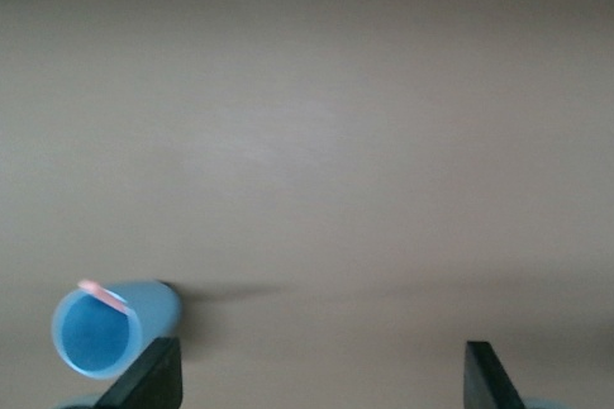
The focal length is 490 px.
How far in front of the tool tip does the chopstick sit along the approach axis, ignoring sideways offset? 26.6 centimeters
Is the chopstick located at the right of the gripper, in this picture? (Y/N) N
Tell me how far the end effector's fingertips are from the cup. 40.9 centimeters
